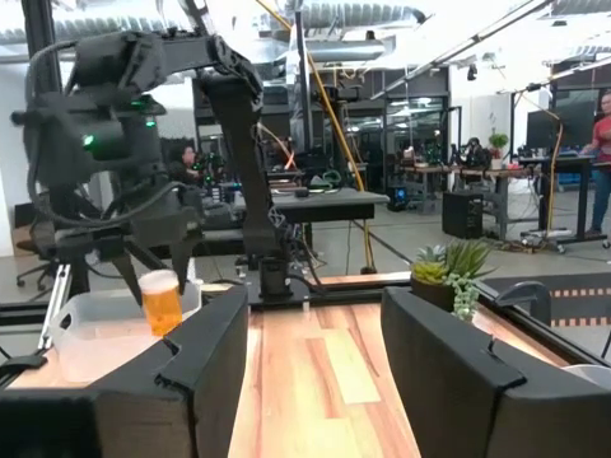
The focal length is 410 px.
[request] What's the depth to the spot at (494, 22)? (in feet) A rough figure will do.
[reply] 15 ft, roughly.
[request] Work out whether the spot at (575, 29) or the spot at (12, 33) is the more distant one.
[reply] The more distant is the spot at (575, 29).
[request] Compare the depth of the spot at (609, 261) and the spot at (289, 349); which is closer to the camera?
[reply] Closer: the spot at (289, 349)
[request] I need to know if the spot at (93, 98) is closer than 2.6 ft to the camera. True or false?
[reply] true
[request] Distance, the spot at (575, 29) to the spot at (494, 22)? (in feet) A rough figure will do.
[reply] About 4 ft, straight-line.
